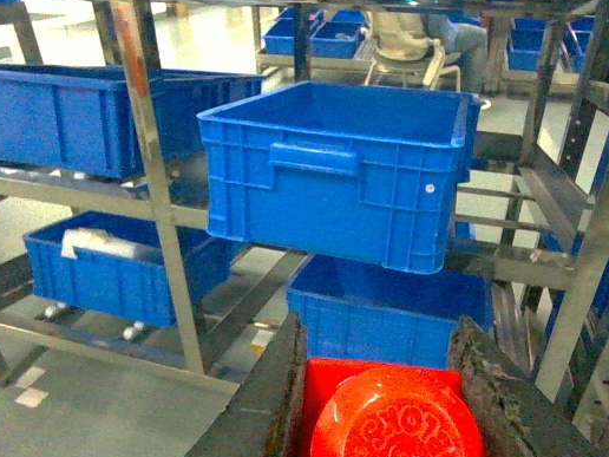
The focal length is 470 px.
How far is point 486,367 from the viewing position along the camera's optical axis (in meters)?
0.079

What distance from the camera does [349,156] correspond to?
20.55 inches

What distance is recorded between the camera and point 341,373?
89 mm

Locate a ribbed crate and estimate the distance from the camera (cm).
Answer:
(338, 169), 53.3 cm

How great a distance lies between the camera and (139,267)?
1.090 m

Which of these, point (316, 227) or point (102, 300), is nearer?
point (316, 227)

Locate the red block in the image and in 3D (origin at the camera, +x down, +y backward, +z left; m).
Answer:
[391,429], at (0.029, -0.069, -0.013)

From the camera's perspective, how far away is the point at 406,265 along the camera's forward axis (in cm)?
57.9

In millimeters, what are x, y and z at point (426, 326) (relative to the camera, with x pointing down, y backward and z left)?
(187, -892, -233)

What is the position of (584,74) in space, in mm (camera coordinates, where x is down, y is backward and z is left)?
(-354, -1041, -645)

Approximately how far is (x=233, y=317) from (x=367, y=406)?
109.8 cm

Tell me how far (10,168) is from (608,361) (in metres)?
1.115

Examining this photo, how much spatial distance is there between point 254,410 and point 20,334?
131.2cm

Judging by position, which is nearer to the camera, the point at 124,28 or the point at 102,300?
the point at 124,28

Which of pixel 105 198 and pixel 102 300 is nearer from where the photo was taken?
pixel 105 198

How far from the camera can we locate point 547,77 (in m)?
1.121

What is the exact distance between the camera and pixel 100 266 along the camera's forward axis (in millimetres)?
1131

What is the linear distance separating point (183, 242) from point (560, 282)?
615 mm

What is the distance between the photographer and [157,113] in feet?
2.388
